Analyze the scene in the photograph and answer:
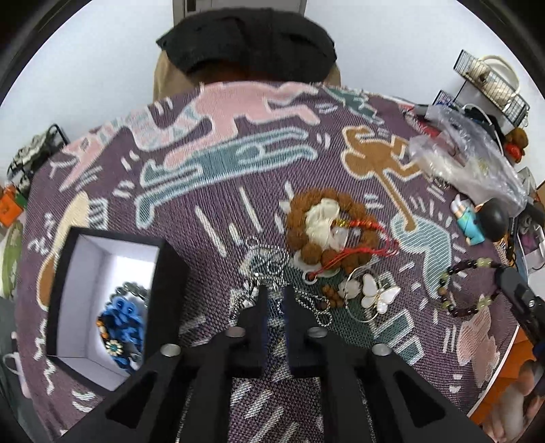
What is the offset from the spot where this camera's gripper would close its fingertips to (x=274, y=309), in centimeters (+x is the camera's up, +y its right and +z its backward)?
(-2.4, 0.0, -3.2)

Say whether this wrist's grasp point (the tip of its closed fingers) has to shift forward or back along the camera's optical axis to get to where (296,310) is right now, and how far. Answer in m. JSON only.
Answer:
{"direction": "back", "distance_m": 0.031}

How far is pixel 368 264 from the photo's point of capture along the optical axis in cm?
18.8

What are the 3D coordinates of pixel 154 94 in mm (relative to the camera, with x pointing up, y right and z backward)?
(361, -304, -375)

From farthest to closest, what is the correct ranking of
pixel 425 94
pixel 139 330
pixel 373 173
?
pixel 425 94
pixel 373 173
pixel 139 330

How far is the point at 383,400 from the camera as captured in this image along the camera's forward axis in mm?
44

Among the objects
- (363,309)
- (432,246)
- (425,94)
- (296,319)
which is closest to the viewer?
(296,319)

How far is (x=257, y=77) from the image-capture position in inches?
17.11

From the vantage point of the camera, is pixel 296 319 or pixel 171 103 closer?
pixel 296 319

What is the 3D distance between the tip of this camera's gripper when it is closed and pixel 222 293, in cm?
5.5

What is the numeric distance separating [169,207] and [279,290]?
0.135 metres

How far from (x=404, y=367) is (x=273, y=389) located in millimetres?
118

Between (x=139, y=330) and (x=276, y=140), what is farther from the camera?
(x=276, y=140)

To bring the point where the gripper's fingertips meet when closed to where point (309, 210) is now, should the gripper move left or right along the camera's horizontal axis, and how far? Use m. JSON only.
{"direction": "right", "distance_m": 0.032}

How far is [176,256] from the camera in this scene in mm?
139

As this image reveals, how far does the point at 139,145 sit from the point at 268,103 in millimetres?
208

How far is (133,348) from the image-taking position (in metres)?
0.119

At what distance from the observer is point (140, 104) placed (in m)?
0.957

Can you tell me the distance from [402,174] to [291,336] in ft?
0.925

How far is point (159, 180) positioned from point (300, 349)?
0.220 metres

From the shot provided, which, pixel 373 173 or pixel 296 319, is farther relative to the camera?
pixel 373 173

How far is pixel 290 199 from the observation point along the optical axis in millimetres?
210

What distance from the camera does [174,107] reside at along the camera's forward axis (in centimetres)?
24.7

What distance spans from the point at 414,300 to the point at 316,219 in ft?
0.446

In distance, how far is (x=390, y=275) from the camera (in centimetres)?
18.5

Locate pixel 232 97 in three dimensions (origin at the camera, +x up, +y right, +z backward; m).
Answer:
(0.214, -0.065, -0.267)

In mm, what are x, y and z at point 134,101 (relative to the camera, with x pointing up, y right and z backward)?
(873, -901, -910)
